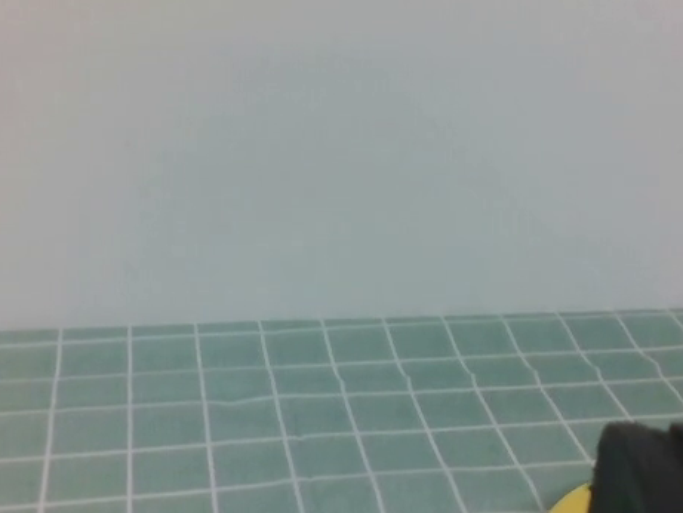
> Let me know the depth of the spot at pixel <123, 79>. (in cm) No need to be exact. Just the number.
57
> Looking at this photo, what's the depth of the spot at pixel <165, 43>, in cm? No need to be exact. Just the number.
56
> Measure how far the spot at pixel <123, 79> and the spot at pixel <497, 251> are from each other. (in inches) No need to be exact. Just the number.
12
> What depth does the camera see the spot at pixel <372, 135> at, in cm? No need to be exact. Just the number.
62
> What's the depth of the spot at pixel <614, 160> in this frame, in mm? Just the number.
670
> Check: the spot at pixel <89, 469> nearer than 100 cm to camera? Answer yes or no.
yes
